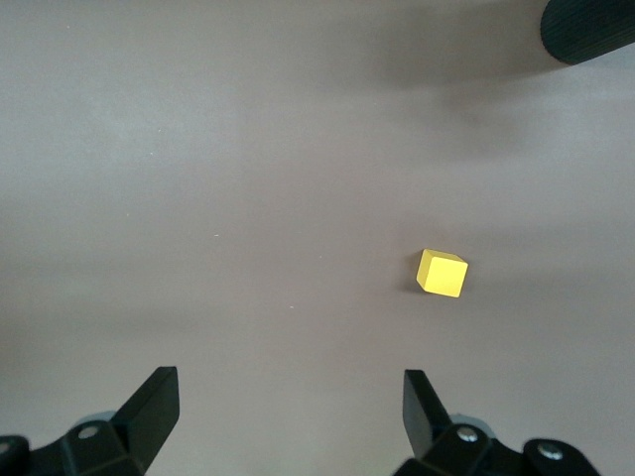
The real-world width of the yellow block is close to six centimetres.
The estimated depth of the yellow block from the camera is fifty-one centimetres.
